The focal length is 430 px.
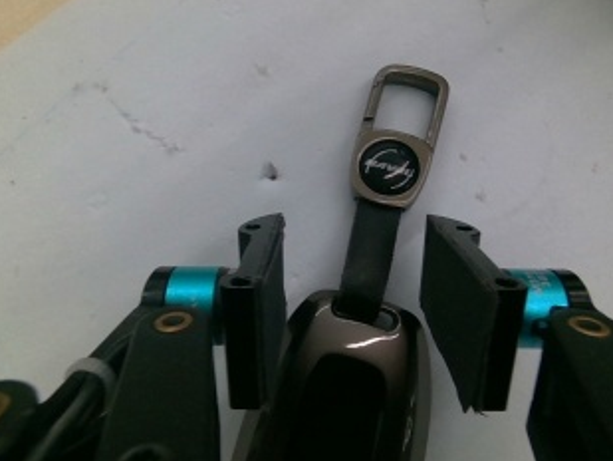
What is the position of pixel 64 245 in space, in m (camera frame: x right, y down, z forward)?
(-0.070, 0.004, 0.125)

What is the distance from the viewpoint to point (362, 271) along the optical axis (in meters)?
0.103

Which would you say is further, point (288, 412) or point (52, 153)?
point (52, 153)

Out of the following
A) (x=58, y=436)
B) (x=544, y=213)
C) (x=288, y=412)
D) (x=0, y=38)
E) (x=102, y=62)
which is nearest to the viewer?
(x=58, y=436)

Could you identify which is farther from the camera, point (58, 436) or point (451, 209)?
point (451, 209)

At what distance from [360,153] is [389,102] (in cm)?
2.3

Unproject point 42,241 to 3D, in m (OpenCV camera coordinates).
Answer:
(-0.077, 0.003, 0.126)

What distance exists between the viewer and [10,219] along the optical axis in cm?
12.9

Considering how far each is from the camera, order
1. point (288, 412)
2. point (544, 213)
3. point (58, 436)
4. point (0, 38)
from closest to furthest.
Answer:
point (58, 436) < point (288, 412) < point (544, 213) < point (0, 38)

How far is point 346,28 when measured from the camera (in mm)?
132

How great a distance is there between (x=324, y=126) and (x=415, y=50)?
36 mm

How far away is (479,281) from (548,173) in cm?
6.4

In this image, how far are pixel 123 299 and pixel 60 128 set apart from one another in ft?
0.191

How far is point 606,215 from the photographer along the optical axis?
113 millimetres

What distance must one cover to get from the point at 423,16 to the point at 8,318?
15.0 cm

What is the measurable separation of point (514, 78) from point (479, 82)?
0.010 metres

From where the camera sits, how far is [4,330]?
121mm

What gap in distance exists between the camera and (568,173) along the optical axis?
116mm

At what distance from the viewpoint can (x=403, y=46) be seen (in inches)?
5.06

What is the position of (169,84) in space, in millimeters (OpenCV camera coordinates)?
(-42, -45, 133)

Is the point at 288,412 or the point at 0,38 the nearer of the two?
the point at 288,412

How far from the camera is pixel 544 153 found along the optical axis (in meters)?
0.118

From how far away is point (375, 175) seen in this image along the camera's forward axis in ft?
0.366
